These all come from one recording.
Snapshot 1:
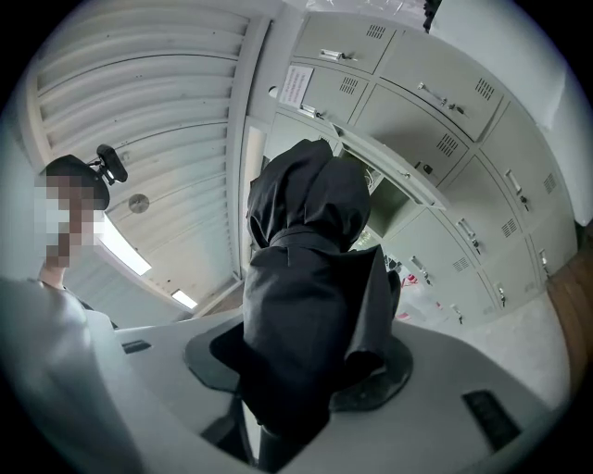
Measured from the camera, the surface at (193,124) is 1.00 m away.
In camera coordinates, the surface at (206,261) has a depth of 2.60 m.
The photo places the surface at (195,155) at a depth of 1.28 m.
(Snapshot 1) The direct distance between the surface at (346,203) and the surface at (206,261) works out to 3.20 m.
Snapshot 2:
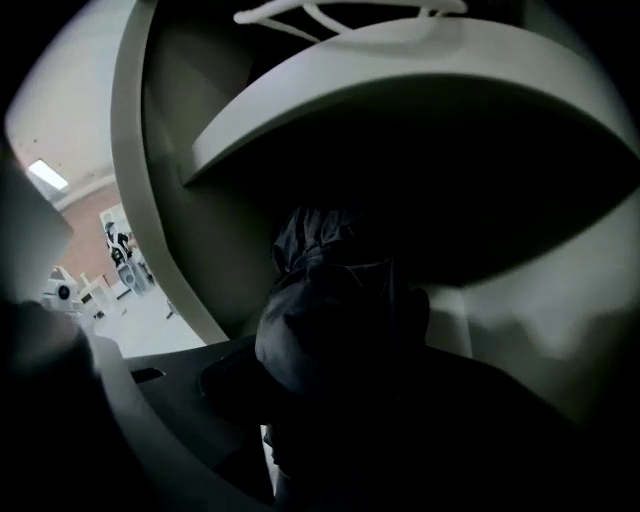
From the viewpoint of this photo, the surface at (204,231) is 0.13 m away.
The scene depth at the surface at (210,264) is 0.14 m.
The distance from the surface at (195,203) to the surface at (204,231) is 0.03 m.
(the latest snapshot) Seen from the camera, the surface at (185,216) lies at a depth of 0.12 m.
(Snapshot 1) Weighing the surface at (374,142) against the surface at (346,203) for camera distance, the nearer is the surface at (346,203).
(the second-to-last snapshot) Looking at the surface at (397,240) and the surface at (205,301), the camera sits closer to the surface at (397,240).
